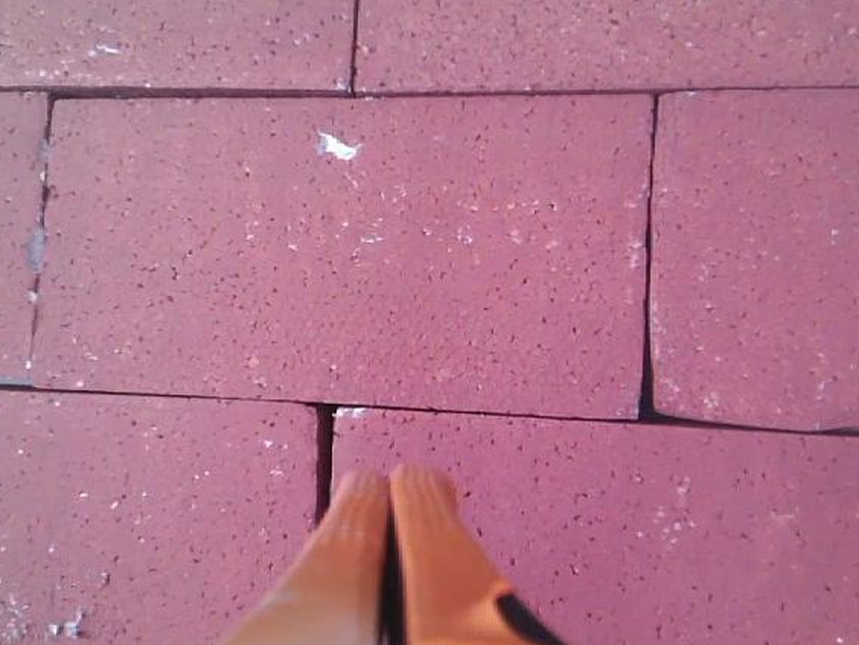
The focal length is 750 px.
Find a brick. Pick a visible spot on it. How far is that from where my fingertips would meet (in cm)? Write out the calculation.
Where the fingertips would meet: at (393, 524), depth ≈ 12.0 cm
Brick: at (769, 299), depth ≈ 26.1 cm
Forward = object depth - fingertip depth = 26.1 - 12.0 = 14.1 cm
Right of the fingertips ≈ 12.9 cm
Down from the fingertips ≈ -4.0 cm
Distance = √(forward² + right² + down²) = √(14.1² + 12.9² + (-4.0)²) = 19.5 cm
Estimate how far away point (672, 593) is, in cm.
26.1
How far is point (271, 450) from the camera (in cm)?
29.0
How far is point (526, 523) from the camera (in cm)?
27.1
